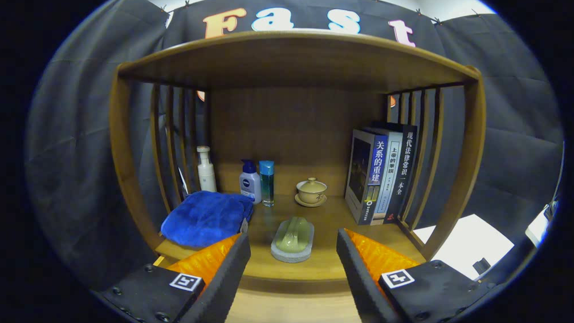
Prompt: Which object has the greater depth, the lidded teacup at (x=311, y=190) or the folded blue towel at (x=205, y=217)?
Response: The lidded teacup.

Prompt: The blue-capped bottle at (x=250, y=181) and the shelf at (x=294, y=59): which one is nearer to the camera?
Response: The shelf.

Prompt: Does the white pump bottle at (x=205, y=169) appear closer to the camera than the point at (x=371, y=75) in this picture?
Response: No.

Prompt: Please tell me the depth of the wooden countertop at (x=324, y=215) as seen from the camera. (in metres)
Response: 0.466 metres.

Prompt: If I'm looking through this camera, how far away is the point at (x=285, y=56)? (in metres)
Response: 0.234 metres.

